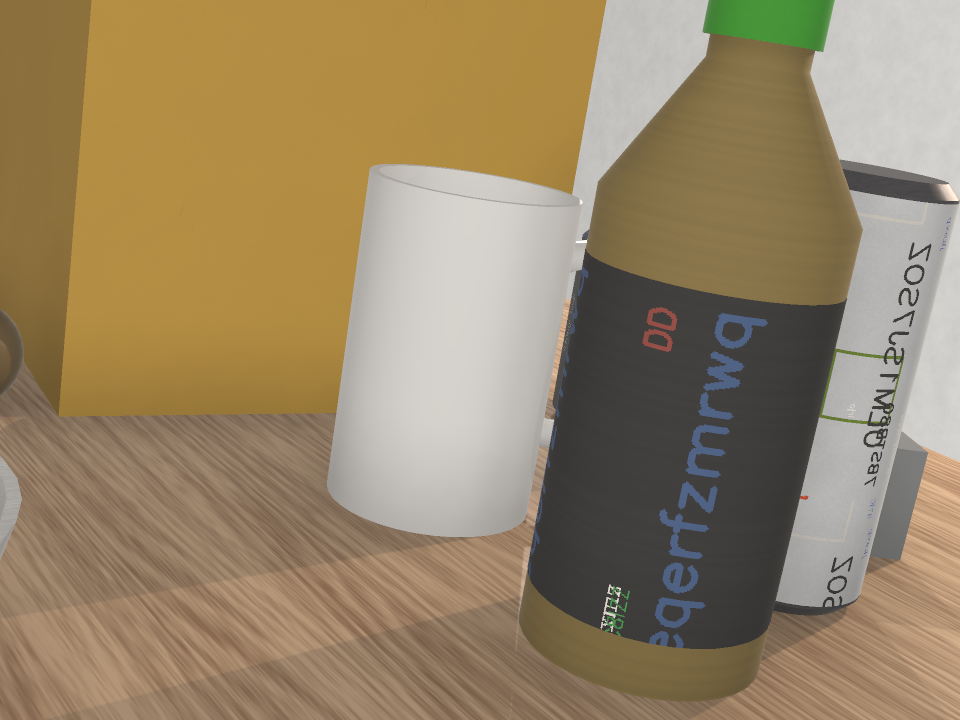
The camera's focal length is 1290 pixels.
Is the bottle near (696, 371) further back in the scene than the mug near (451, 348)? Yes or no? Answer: no
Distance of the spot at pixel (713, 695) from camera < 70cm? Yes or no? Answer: yes
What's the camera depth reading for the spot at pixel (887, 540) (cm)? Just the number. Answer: 45.2
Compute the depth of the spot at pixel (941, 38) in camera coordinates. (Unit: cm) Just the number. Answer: 356.7
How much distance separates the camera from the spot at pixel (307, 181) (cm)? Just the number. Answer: 47.8
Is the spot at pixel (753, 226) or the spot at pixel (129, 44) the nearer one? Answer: spot at pixel (753, 226)
